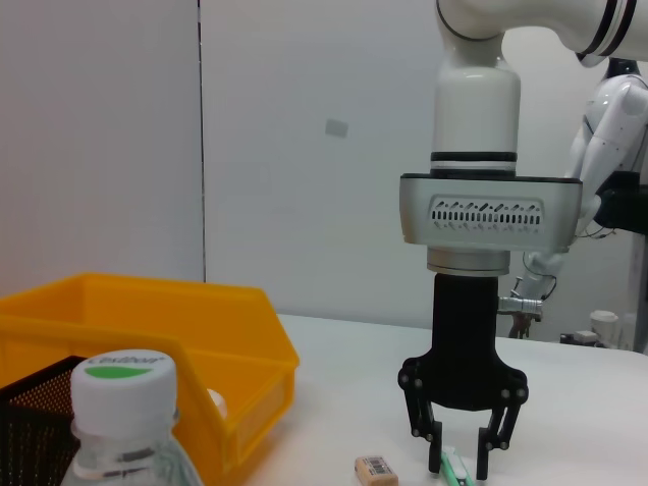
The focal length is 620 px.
Prompt: When you look at this picture and think about how far things are from the camera, which would you say is nearer, the spot at pixel (428, 106) or the knife at (454, 471)?
[A] the spot at pixel (428, 106)
[B] the knife at (454, 471)
Response: B

Prompt: Less than 2000 millimeters from the camera: is that where the spot at pixel (86, 112) is?
[A] Yes
[B] No
Response: A

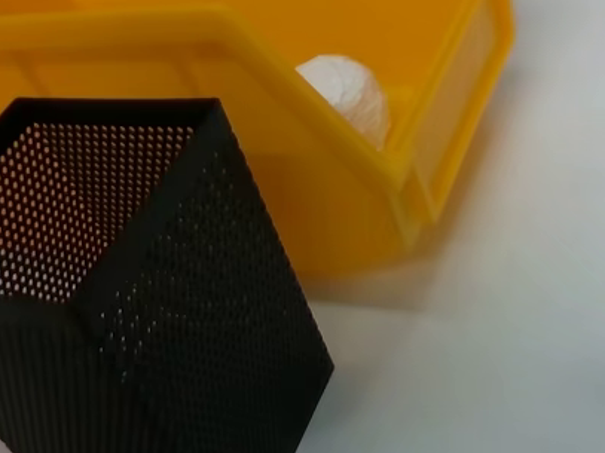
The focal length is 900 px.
Prompt: When you look at this picture and think about how far things are from the camera, which would you say is nearer, the bin at (225, 48) or the paper ball at (344, 92)?
[A] the paper ball
[B] the bin
Response: B

Prompt: Less than 480 millimeters from the camera: is that where the pen holder at (106, 360) is?
[A] Yes
[B] No
Response: A

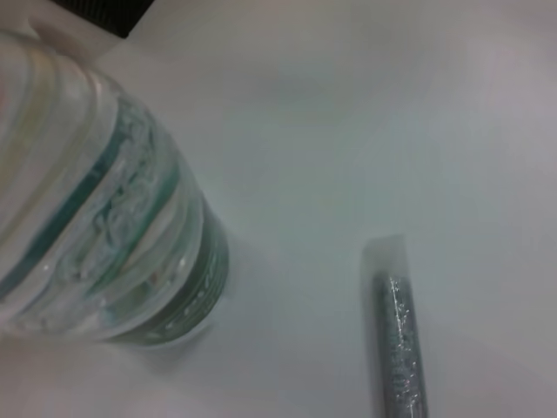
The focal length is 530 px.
Prompt: When you look at this picture and think about how far things are from the camera, which would you say is nearer, the grey glittery glue stick at (397, 340) or the spot at pixel (38, 136)?
[A] the grey glittery glue stick at (397, 340)
[B] the spot at pixel (38, 136)
Response: B

Prompt: Less than 300 millimeters from the camera: is that where the spot at pixel (428, 33) is?
[A] No
[B] Yes
Response: B

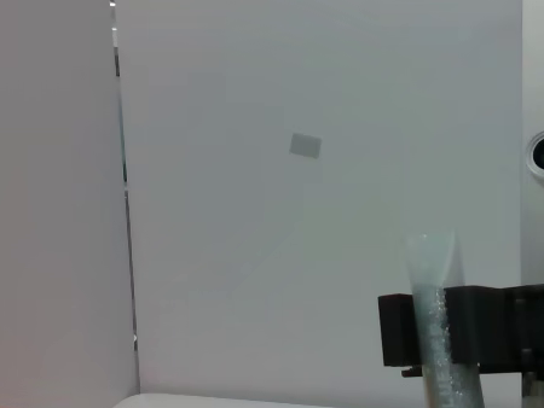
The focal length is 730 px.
Prompt: When you look at this picture and think about how far things are from the camera, which would you say is nearer, the spot at pixel (146, 215) or the spot at pixel (53, 368)?
[A] the spot at pixel (53, 368)
[B] the spot at pixel (146, 215)
Response: A

Prompt: Less than 4000 millimeters from the camera: is that where the spot at pixel (533, 88) is?
[A] Yes
[B] No
Response: A

